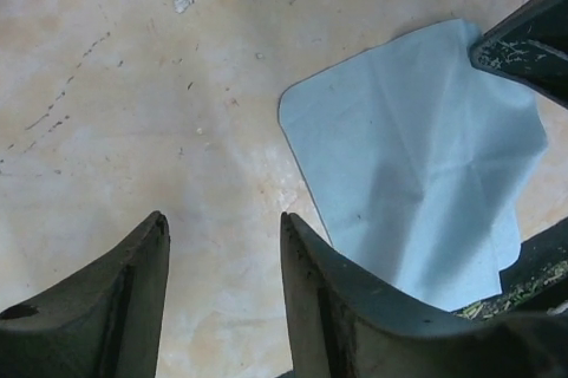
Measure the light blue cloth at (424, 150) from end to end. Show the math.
Actual size ≈ 13.5 cm
Edges: (380, 46), (486, 295)
Size in the image = √((486 - 380)² + (295 - 46)²) = 271 px
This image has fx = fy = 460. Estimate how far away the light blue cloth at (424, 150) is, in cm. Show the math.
Depth = focal length × actual size / size in the image = 460 × 13.5 / 271 = 22.9 cm
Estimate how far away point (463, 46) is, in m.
0.220
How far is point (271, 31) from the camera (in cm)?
19.6
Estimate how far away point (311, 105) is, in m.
0.202
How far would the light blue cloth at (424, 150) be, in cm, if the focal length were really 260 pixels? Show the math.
Depth = focal length × actual size / size in the image = 260 × 13.5 / 271 = 13.0 cm
